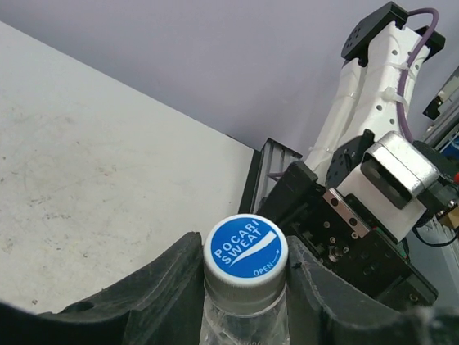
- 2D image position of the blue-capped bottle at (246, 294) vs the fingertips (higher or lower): lower
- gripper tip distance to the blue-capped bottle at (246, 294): 1.4 inches
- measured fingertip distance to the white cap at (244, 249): 1.1 inches
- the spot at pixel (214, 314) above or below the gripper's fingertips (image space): below
